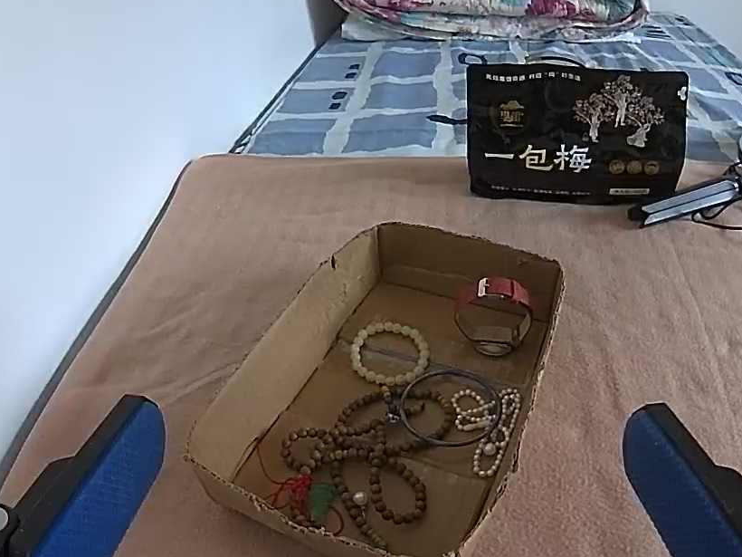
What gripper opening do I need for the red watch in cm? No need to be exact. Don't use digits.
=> six centimetres
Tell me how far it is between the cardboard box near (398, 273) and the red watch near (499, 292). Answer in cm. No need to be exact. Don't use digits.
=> twelve centimetres
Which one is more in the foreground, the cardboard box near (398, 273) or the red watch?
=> the red watch
